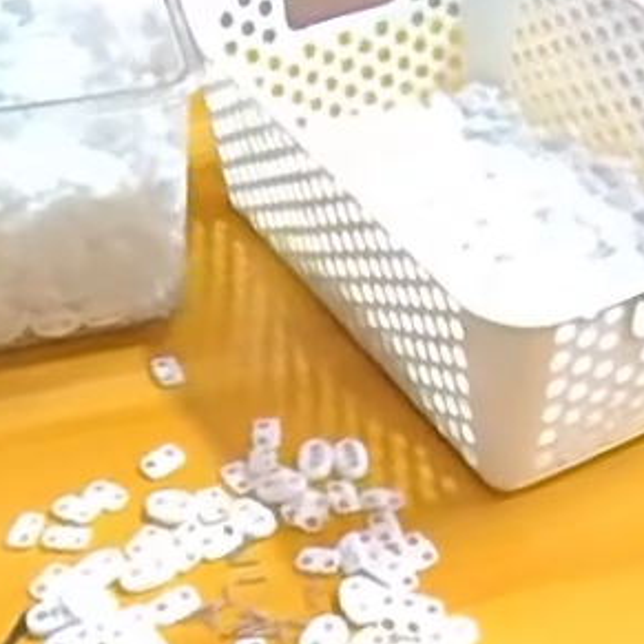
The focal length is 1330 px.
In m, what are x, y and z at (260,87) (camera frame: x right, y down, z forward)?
(-0.032, -0.122, 0.725)

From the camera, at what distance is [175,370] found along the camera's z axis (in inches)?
25.28

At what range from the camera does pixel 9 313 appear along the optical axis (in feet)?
2.085

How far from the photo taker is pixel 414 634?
0.510 m

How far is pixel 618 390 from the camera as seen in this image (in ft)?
1.776

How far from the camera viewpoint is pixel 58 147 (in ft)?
2.115

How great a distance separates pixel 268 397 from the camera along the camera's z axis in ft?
2.050

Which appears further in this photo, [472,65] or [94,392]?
[472,65]

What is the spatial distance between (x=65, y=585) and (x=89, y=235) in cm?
15.8

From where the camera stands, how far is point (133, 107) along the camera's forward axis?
2.184ft

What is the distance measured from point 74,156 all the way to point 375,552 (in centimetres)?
23.3

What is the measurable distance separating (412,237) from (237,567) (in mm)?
198

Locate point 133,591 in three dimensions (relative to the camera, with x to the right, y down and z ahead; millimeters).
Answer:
(-76, 108, 537)

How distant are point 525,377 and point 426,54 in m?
0.304

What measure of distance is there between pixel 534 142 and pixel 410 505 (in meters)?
0.254

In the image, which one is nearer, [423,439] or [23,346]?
[423,439]

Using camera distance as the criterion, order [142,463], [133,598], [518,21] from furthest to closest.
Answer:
[518,21]
[142,463]
[133,598]

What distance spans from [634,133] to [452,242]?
0.119 meters

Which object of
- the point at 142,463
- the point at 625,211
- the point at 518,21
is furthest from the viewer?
the point at 518,21

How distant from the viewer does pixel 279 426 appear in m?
0.608

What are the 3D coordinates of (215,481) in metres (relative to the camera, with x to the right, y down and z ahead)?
(-0.046, 0.069, 0.584)

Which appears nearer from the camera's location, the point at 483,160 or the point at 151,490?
the point at 151,490

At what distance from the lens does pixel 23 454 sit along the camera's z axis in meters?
0.607
